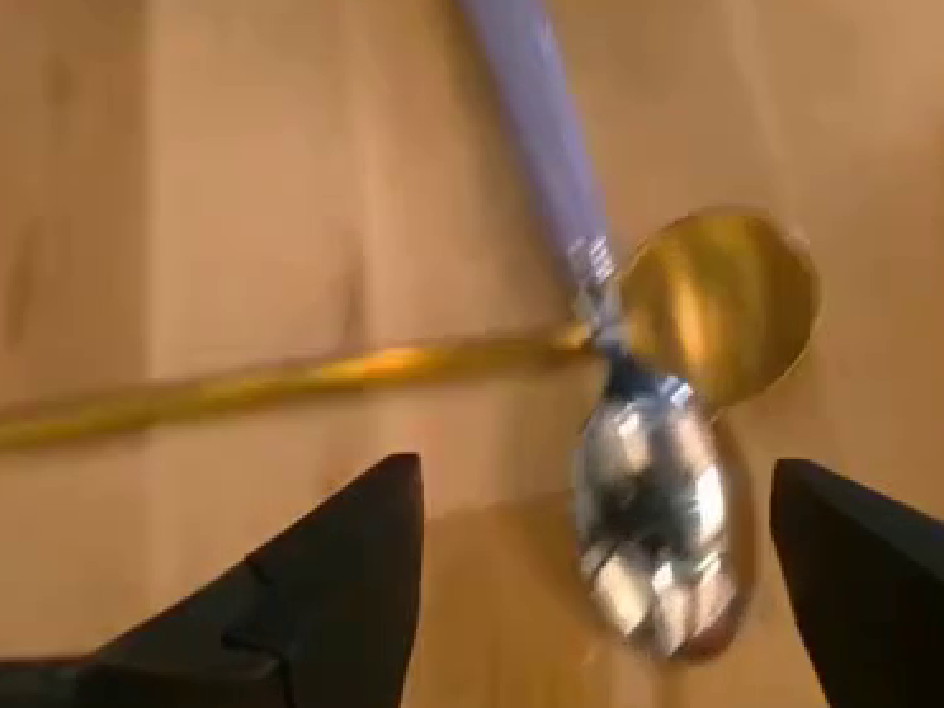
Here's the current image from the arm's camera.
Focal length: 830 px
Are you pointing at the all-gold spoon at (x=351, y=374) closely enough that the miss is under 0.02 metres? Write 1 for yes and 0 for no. 0
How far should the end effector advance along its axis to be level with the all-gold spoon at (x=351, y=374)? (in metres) around 0.055 metres
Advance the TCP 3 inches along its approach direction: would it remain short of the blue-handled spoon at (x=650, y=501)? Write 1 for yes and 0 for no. 0
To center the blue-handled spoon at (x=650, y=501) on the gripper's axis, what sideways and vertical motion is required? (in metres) right: 0.008 metres / down: 0.020 metres
